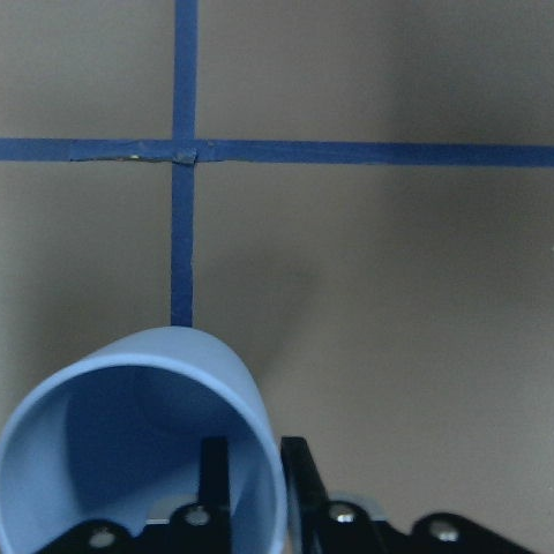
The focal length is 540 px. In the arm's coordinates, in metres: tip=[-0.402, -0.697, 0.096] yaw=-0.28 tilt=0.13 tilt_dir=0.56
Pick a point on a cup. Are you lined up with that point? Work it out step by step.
Cup: pixel (72, 472)
Where the gripper would land: (227, 407)
Offset right in the image ≈ -0.060 m
Offset up in the image ≈ -0.011 m
Image right, in the arm's axes = (cos(yaw), sin(yaw)) = (cos(-0.28), sin(-0.28)) = (0.961, -0.276)
Image up, in the arm's axes = (-sin(yaw), cos(yaw)) = (0.276, 0.961)
Move = offset right * image right + offset up * image up = -0.060 * (0.961, -0.276) + (-0.011) * (0.276, 0.961) = (-0.061, 0.006) m
Target = tip + move = (-0.402, -0.697) + (-0.061, 0.006) = (-0.463, -0.691) m
Length of the move = sqrt((-0.061)^2 + 0.006^2) = 0.061 m
Lined up (within 0.02 m)? 0.061 >= 0.02, so no
